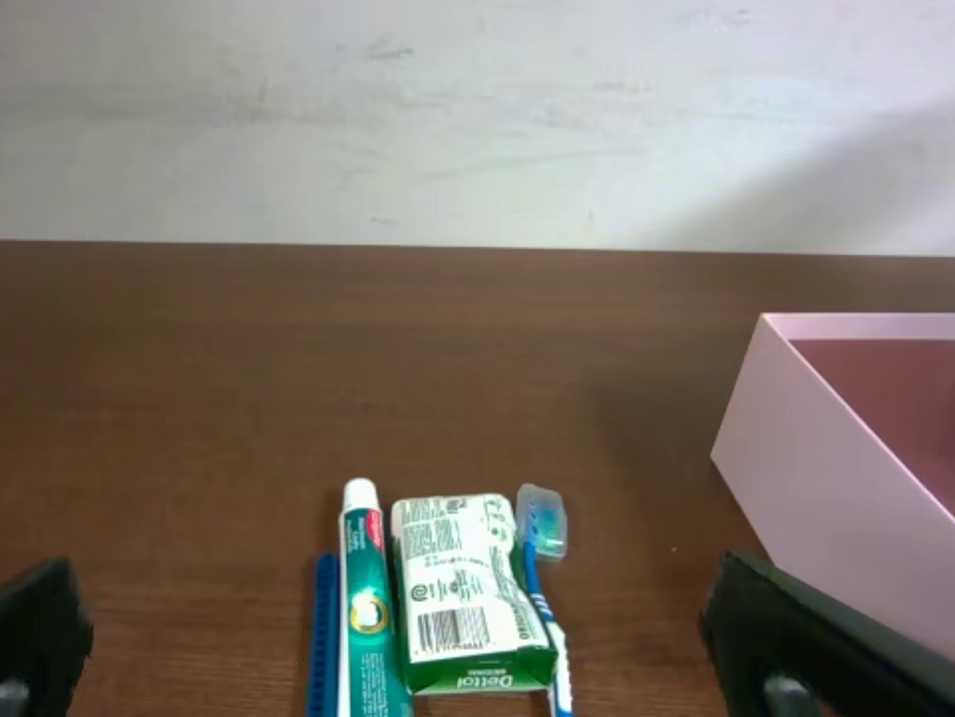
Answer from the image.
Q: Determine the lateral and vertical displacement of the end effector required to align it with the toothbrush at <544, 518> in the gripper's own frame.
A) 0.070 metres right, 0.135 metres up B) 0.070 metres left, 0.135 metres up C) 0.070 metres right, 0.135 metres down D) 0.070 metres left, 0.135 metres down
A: C
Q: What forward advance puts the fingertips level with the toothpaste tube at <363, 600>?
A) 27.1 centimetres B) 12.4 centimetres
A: B
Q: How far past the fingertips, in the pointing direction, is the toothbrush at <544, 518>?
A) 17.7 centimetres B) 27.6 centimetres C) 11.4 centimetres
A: A
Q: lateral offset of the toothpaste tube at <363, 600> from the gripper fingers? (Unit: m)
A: 0.015 metres left.
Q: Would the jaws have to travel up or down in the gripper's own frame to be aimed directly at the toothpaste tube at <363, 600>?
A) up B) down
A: B
